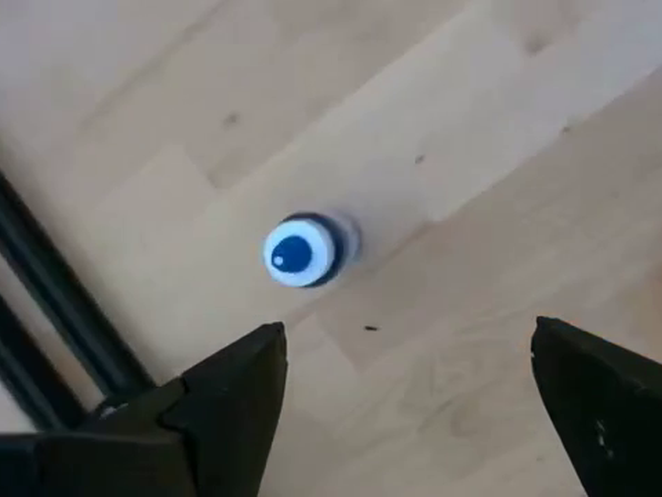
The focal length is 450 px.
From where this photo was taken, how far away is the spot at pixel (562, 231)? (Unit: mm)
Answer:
255 mm
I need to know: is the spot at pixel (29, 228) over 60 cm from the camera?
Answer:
no
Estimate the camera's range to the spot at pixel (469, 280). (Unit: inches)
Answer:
10.6 in
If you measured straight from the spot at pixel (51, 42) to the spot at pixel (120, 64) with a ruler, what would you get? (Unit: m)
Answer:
0.049 m
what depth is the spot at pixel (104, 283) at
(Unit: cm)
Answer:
31.1 cm
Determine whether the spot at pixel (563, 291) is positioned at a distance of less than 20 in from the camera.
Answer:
yes
